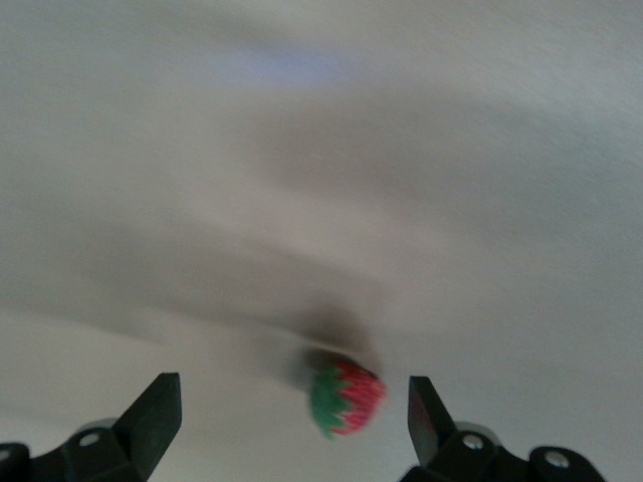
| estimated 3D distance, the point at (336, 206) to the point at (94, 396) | 0.165 m |
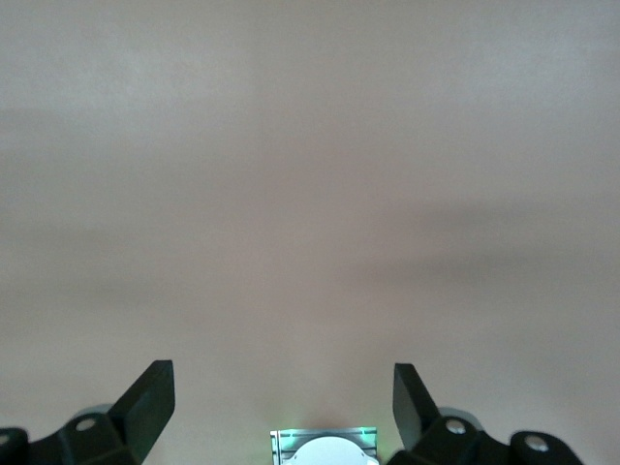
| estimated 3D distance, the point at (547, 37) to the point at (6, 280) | 0.893 m |
